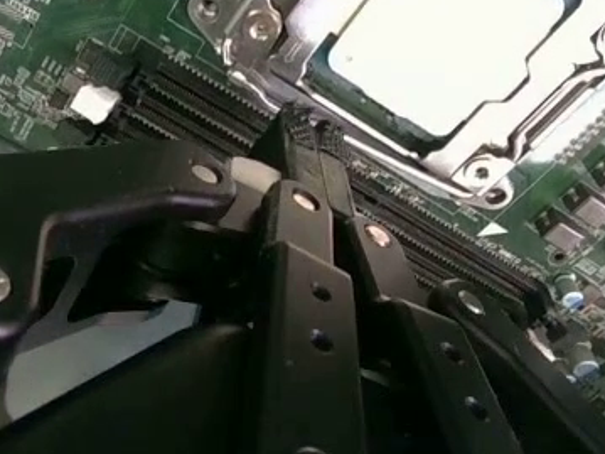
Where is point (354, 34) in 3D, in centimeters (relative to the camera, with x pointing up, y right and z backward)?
(4.4, 1.2, -15.3)

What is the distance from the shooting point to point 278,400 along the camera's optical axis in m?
0.07

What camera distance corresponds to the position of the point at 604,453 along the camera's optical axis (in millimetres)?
96

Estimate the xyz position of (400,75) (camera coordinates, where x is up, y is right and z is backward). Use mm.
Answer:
(36, 23, -159)

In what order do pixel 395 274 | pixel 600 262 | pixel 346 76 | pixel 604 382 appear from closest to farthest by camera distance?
1. pixel 395 274
2. pixel 346 76
3. pixel 600 262
4. pixel 604 382

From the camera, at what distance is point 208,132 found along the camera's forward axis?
173mm

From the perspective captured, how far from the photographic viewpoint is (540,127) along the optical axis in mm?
173

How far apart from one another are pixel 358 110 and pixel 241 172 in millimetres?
54

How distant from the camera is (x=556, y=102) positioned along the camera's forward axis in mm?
168

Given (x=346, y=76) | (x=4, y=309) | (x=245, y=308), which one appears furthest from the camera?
(x=346, y=76)

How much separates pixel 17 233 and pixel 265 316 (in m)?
0.03

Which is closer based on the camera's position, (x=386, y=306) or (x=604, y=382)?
(x=386, y=306)

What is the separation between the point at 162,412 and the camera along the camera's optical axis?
7.1cm

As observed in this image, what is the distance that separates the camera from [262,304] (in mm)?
90

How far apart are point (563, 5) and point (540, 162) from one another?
0.05 m

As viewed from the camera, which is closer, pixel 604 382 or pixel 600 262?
pixel 600 262

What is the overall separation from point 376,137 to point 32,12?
0.299ft

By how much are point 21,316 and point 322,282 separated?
0.04 metres

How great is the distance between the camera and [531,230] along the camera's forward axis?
0.649ft

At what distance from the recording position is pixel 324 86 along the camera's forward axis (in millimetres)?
165

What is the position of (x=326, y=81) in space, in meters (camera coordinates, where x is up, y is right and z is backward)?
(0.036, 0.006, -0.164)

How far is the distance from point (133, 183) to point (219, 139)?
80 millimetres

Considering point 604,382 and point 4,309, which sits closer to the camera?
point 4,309
